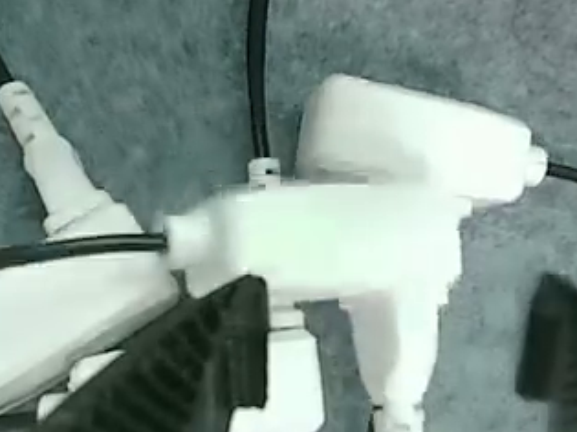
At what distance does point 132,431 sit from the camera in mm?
99

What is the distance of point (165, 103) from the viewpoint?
0.228 metres

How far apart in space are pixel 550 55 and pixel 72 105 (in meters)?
0.136

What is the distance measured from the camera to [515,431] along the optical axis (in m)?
0.220

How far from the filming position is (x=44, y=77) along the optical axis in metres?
0.226

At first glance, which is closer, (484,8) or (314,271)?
(314,271)

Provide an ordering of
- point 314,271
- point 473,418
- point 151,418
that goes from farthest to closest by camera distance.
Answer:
point 473,418 > point 314,271 > point 151,418

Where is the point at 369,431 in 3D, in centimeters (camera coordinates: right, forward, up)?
(2.1, 21.5, -5.4)

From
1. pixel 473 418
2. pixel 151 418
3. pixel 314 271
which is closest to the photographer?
pixel 151 418

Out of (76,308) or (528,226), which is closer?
(76,308)

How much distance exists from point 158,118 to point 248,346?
4.64 inches

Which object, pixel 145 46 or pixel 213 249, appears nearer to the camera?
pixel 213 249

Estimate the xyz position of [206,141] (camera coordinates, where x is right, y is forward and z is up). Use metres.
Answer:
(-0.022, 0.227, 0.020)

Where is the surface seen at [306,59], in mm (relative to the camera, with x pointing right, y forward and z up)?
(5, 232, 44)

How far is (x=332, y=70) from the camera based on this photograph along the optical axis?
0.230 metres

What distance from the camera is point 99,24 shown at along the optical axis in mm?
228

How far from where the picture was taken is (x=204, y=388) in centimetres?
10.8

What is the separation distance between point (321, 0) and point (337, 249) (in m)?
0.097

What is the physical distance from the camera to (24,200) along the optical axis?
0.220 meters

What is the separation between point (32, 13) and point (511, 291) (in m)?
0.151

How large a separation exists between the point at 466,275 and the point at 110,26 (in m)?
0.118

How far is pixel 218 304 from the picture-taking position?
0.124m

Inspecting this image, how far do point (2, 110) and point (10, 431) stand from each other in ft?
0.242
